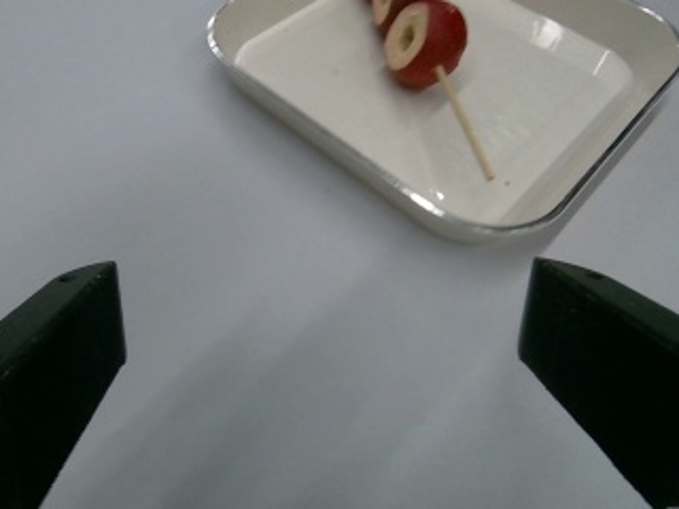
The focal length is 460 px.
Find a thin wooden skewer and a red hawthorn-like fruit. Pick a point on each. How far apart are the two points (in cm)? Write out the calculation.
Thin wooden skewer: pixel (440, 71), depth: about 17.4 cm
Red hawthorn-like fruit: pixel (425, 43), depth: about 16.8 cm
Offset across the image: about 1.1 cm
Depth offset = 17.4 - 16.8 = 0.6 cm
Distance = sqrt(offset across the image^2 + depth offset^2) = sqrt(1.1^2 + 0.6^2) = 1.3 cm
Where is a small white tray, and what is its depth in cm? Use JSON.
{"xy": [569, 68], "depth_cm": 19.8}
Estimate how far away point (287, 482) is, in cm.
12.0
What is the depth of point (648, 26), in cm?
19.1
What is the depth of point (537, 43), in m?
0.206
